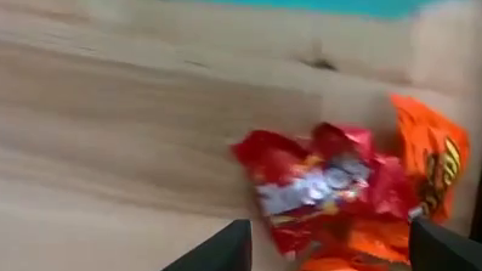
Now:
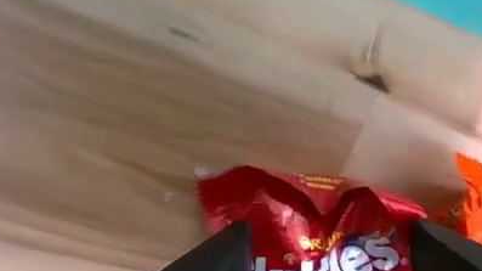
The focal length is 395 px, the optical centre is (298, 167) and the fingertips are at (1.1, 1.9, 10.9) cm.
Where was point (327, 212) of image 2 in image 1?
[310, 149]
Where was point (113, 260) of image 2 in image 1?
[189, 209]
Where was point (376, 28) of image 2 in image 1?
[313, 33]
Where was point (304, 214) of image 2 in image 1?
[295, 154]
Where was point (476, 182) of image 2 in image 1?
[411, 111]
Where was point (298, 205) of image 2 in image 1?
[291, 150]
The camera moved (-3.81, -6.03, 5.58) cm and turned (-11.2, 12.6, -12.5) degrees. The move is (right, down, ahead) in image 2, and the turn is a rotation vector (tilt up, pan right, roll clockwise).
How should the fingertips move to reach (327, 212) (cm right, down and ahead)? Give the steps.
Same point in image 1: (310, 149)
Lens distortion: small
Corrected for the turn = (310, 149) rotated by (11.2, -12.6, 12.5) degrees = (234, 63)
Disparity in y = 63 − 212 = -149 px
Pixels from centre = 63 − 167 = -104 px
Depth = (focal length × move down − pixels from centre × move ahead) ÷ disparity = (395 × (-6.03) − (-104) × 5.58) ÷ (-149) = (-2381.85 − (-580.32)) ÷ (-149) = -1801.53 ÷ (-149) = 12.1 cm
Right of the camera = (x − centre x) × depth ÷ focal length = (327 − 298) × 12.1 ÷ 395 = 0.9 cm
Down from the camera = (y − centre y) × depth ÷ focal length = (212 − 167) × 12.1 ÷ 395 = 1.4 cm
From the fingertips = (right, down, depth) − fingertips = (0.9, 1.4, 12.1) − (1.1, 1.9, 10.9) = (-0.2, -0.5, 1.2) cm
Would the fingertips close on that exact spot? maybe
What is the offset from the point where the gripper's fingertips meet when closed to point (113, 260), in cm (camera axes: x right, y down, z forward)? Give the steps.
Same point in image 1: (189, 209)
Lens distortion: small
Corrected for the turn = (189, 209) rotated by (11.2, -12.6, 12.5) degrees = (89, 95)
Disparity in y = 95 − 260 = -165 px
Pixels from centre = 95 − 167 = -72 px
Depth = (focal length × move down − pixels from centre × move ahead) ÷ disparity = (395 × (-6.03) − (-72) × 5.58) ÷ (-165) = (-2381.85 − (-401.76)) ÷ (-165) = -1980.09 ÷ (-165) = 12.0 cm
Right of the camera = (x − centre x) × depth ÷ focal length = (113 − 298) × 12.0 ÷ 395 = -5.6 cm
Down from the camera = (y − centre y) × depth ÷ focal length = (260 − 167) × 12.0 ÷ 395 = 2.8 cm
From the fingertips = (right, down, depth) − fingertips = (-5.6, 2.8, 12.0) − (1.1, 1.9, 10.9) = (-6.7, 0.9, 1.1) cm
Would the fingertips close on that exact spot? no
